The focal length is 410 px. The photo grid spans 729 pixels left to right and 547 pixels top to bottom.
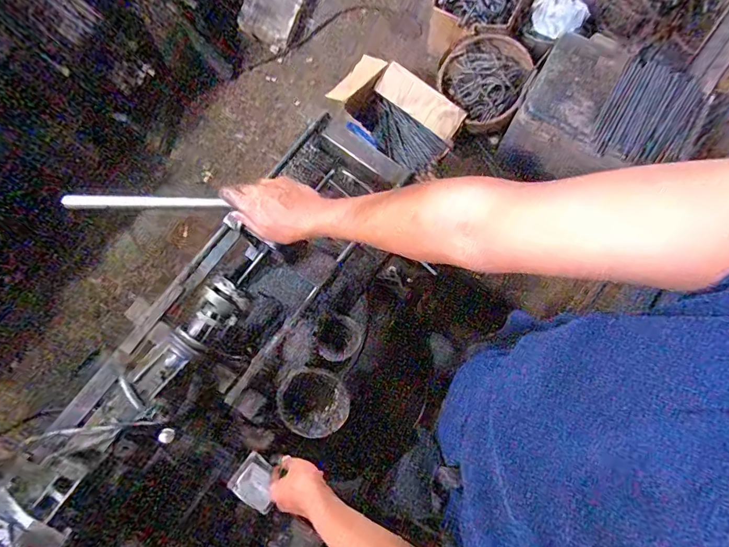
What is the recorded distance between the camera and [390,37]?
1.542 metres

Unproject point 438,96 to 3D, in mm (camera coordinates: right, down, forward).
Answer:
(251, -588, 1360)

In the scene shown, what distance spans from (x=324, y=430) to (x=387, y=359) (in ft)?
0.546

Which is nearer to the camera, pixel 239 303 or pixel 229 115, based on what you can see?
pixel 239 303

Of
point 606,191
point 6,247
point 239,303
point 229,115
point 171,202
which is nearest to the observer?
point 606,191

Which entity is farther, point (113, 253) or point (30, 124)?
point (113, 253)

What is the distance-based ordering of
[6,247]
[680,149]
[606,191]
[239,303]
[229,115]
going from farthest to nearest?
1. [229,115]
2. [6,247]
3. [680,149]
4. [239,303]
5. [606,191]

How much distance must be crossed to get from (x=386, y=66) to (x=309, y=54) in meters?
0.395

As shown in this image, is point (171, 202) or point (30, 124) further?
point (30, 124)

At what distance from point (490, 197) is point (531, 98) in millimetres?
1021

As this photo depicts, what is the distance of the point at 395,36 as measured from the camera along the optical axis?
1.549m

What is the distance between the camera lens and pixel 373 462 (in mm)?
735

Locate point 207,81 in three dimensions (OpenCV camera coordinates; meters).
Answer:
(-0.551, -0.678, 1.492)

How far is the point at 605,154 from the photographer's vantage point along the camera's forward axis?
117.9 centimetres

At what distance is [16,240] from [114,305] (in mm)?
324

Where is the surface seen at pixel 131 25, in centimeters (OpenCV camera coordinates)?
(-70.2, -75.1, 129.0)

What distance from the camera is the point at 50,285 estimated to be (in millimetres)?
1382

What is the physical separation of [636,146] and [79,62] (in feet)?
5.380

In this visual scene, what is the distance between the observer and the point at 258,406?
708 mm

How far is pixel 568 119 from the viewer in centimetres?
117.4

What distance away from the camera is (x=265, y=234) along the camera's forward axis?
54.4 centimetres

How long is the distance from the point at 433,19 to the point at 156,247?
124.9cm

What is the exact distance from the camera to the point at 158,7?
1.328 m
